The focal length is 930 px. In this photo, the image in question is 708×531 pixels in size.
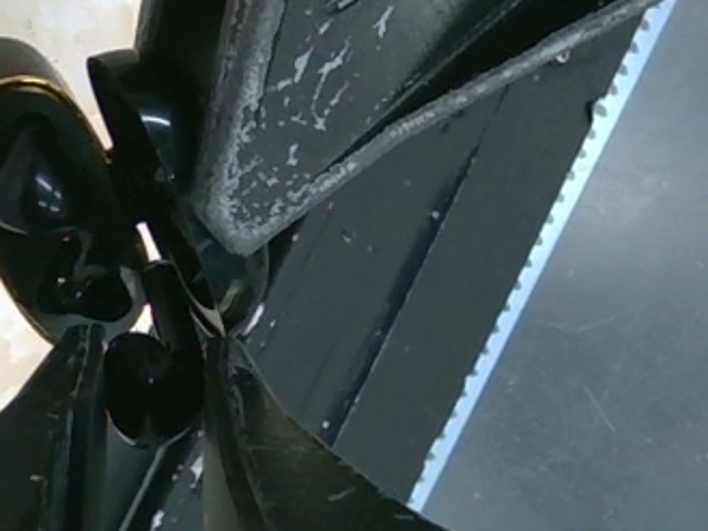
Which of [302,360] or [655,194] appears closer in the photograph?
[302,360]

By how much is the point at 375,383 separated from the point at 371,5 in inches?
12.12

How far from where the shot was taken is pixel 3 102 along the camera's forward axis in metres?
0.12

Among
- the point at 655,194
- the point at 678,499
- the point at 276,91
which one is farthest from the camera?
the point at 678,499

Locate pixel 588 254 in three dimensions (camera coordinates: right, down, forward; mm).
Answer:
(106, -5, 468)

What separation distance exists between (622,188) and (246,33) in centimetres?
38.1

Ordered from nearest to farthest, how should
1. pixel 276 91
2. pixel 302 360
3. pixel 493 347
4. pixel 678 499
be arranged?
1. pixel 276 91
2. pixel 302 360
3. pixel 493 347
4. pixel 678 499

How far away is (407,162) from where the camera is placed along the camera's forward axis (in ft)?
1.31

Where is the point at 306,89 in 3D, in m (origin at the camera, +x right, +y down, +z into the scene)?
(-0.006, -0.023, 0.121)

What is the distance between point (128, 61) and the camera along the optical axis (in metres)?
0.13

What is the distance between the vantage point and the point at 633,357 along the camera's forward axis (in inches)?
19.84

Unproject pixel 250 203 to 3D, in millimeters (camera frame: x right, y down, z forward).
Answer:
(-14, -8, 126)

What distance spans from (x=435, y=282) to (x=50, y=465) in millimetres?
337

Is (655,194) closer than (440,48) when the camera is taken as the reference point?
No

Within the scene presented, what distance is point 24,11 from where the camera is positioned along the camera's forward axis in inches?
11.63

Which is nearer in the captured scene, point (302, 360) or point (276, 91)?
point (276, 91)

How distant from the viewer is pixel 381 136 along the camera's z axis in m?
0.13

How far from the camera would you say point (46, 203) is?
12.8cm

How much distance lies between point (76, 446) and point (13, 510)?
32mm

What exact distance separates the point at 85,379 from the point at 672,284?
1.409 feet

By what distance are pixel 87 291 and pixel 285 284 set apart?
0.788 ft

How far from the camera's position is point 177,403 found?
5.34 inches

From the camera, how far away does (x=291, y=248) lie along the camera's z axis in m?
0.38
